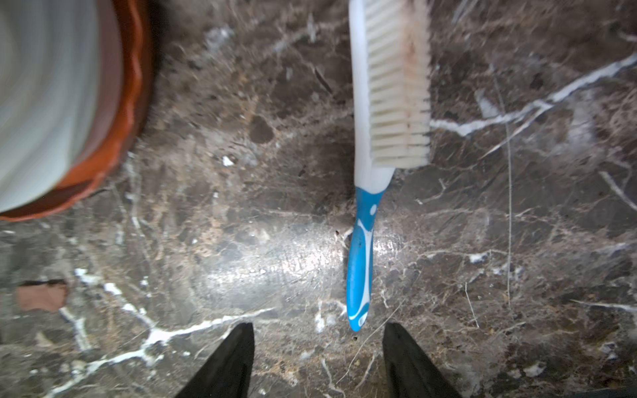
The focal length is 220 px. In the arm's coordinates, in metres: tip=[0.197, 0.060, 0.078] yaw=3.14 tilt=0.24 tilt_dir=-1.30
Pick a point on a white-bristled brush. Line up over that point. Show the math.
White-bristled brush: pixel (388, 24)
Where the gripper would land: (323, 253)
Gap right in the image ≈ 0.034 m
Gap up in the image ≈ 0.133 m
Image right, in the arm's axes = (cos(yaw), sin(yaw)) = (cos(3.14), sin(3.14)) = (-1.000, 0.002)
Image up, in the arm's axes = (-sin(yaw), cos(yaw)) = (-0.002, -1.000)
Move = gap right × image right + gap up × image up = 0.034 × (-1.000, 0.002) + 0.133 × (-0.002, -1.000) = (-0.034, -0.133) m
Target = tip + move = (0.197, 0.060) + (-0.034, -0.133) = (0.163, -0.073) m
Distance to move = √((-0.034)² + (-0.133)²) = 0.137 m
Already lined up (within 0.02 m)? 0.137 ≥ 0.02, so no
